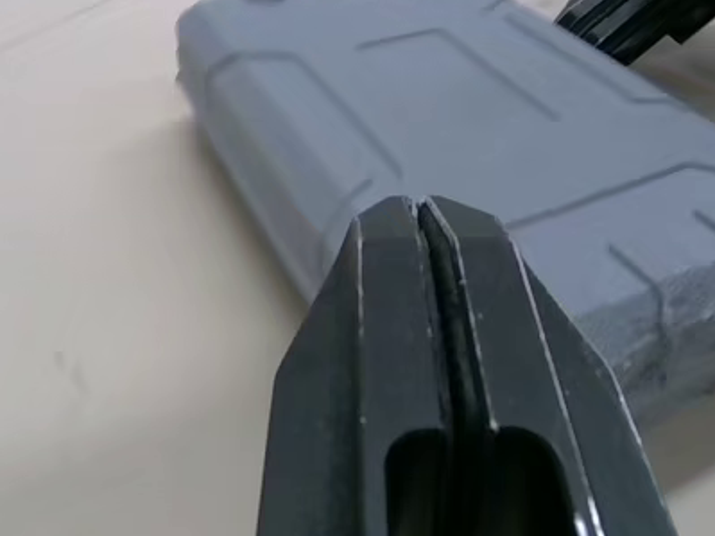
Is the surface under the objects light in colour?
Yes, the surface is a pale off-white.

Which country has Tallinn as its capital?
Tallinn is the capital of Estonia.

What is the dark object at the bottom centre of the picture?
A gripper's closed jaws

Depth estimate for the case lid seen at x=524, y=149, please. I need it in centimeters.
17.7

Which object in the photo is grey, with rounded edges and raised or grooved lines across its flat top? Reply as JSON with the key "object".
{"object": "hard plastic case"}

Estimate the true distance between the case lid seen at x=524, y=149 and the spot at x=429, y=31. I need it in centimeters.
7.3

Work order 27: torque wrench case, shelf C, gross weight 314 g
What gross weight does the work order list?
314 g

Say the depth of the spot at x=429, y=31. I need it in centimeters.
22.9

